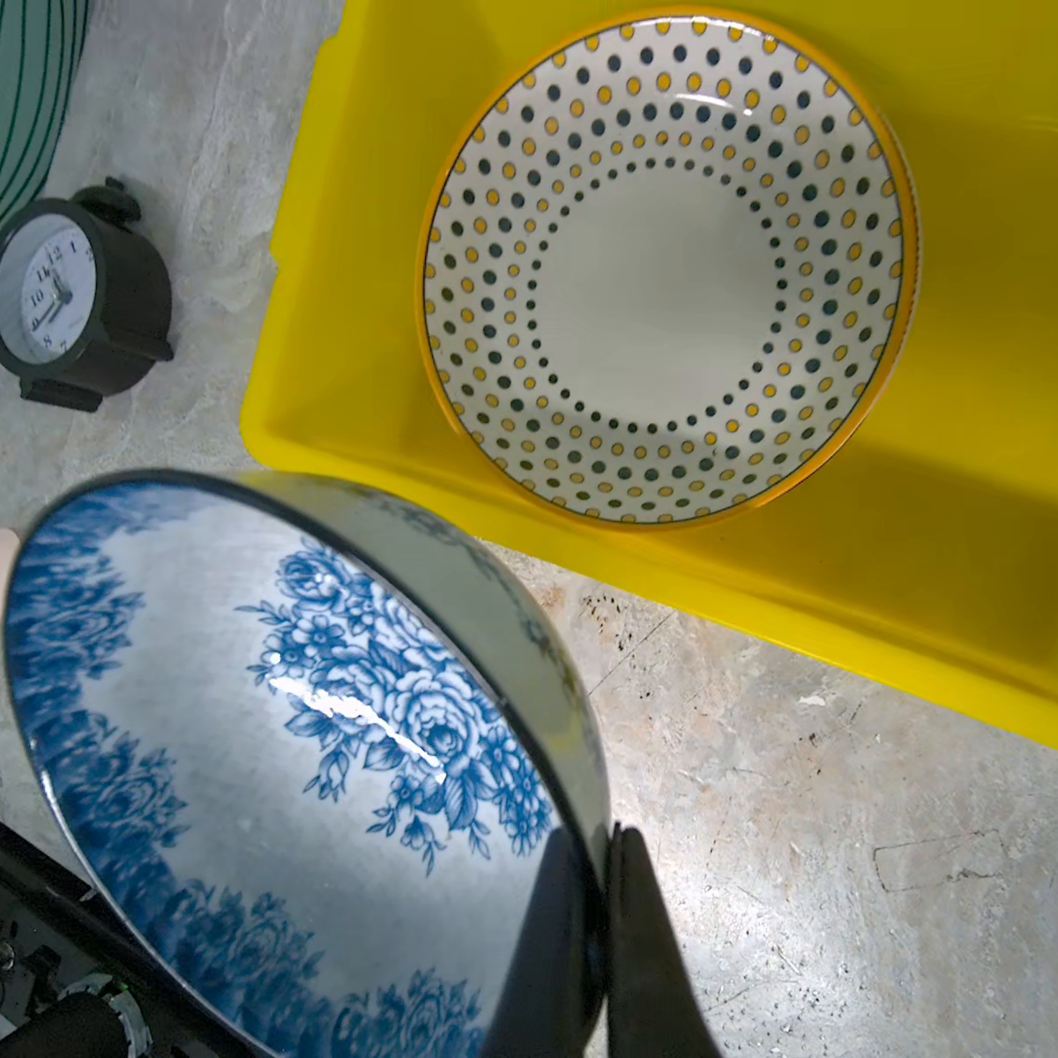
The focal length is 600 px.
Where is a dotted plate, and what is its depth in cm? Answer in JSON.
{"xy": [672, 244], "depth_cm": 27.0}
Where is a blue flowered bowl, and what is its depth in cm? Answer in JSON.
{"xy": [301, 703], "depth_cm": 14.1}
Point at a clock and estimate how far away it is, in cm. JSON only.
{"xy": [72, 277], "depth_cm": 35.6}
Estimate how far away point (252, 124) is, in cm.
37.2
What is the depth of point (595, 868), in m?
0.077
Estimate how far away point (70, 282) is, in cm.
35.6
